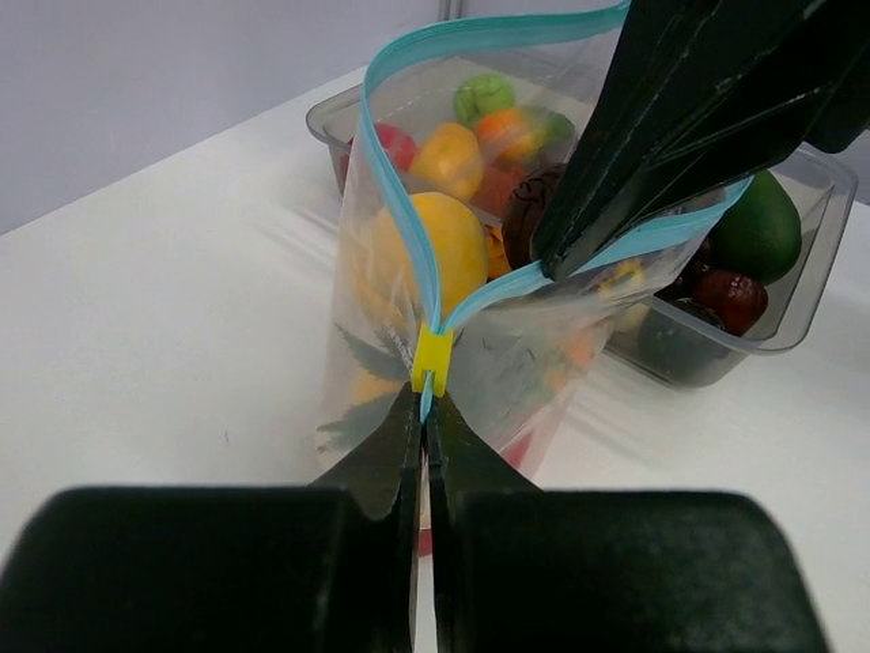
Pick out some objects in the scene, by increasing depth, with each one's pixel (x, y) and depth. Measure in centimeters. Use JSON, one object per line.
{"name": "green fruit", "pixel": [670, 350], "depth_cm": 37.2}
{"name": "clear plastic bin", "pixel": [655, 336], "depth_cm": 37.4}
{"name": "dark brown fruit", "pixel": [737, 299], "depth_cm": 39.0}
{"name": "green fruit", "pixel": [759, 238], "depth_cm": 39.8}
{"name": "dark red fruit", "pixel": [700, 263], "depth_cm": 42.8}

